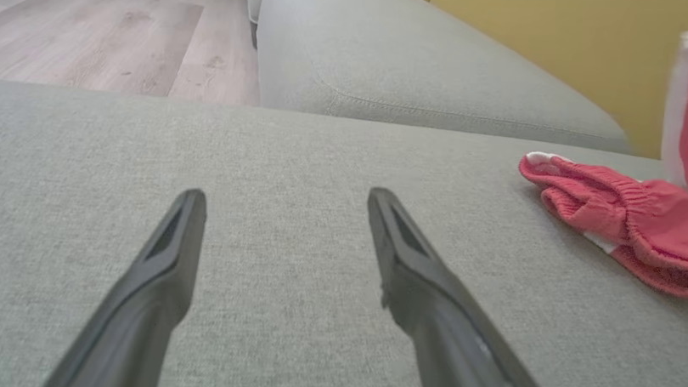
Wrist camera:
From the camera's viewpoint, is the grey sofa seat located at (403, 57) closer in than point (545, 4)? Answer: yes
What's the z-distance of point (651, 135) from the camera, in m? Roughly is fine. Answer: About 0.75 meters.
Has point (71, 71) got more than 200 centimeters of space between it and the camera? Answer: no
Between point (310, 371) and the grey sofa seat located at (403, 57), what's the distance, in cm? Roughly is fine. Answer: I'd say 60 centimeters.
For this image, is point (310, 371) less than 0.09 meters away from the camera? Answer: no
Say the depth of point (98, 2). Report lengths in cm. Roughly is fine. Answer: Depth: 170 centimeters.
